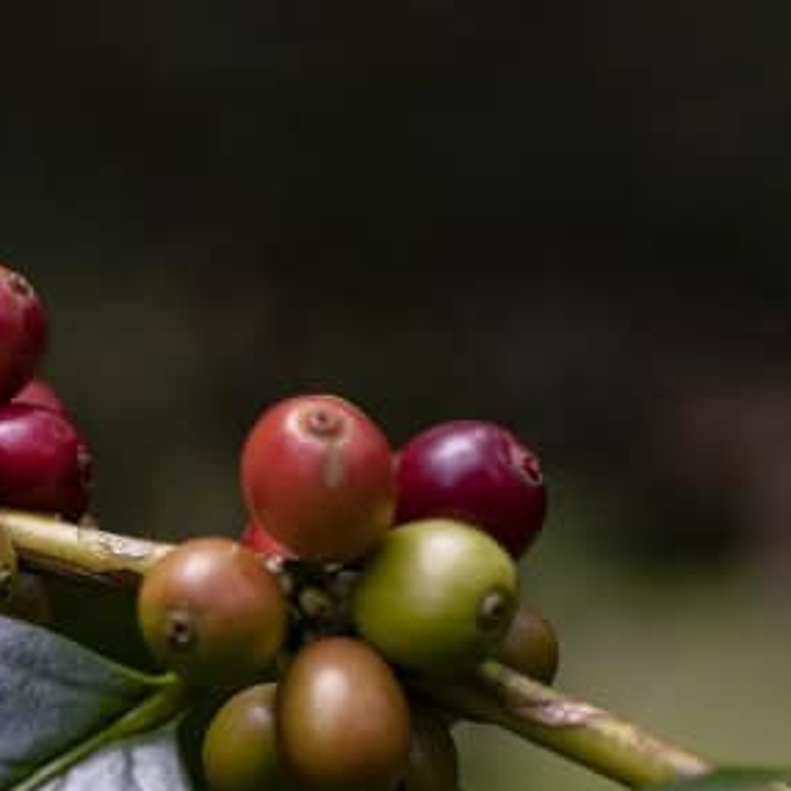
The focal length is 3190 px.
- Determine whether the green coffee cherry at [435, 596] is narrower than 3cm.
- yes
